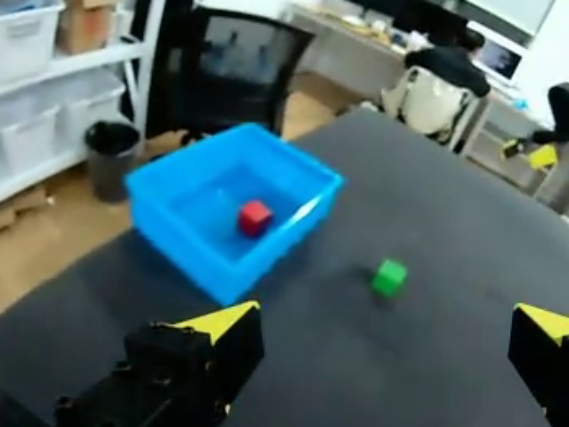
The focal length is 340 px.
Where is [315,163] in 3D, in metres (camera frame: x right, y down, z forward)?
(0.042, -0.068, 0.466)

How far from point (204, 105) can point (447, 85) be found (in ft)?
4.787

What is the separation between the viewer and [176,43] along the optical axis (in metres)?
1.388

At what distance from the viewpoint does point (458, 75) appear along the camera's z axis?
70.75 inches

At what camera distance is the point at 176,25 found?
135.9cm

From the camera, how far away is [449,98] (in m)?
1.833

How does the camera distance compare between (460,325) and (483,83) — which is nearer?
(460,325)

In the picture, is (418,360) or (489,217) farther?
(489,217)

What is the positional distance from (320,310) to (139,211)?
0.740ft

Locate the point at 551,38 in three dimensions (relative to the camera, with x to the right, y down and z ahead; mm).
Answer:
(2279, -1577, 2067)

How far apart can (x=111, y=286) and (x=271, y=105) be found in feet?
3.740

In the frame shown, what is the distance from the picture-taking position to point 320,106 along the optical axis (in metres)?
2.731

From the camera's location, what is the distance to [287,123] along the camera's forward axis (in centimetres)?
235.0

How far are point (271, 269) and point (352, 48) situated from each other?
3.137 m

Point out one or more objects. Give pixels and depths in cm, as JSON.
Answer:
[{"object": "blue box", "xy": [186, 230], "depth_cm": 31.9}, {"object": "green cube", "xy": [388, 277], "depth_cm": 39.5}, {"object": "red cube", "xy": [253, 217], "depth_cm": 41.2}]

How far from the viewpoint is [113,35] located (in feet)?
4.029

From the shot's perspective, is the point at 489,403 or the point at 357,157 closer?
the point at 489,403

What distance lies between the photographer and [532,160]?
392 mm
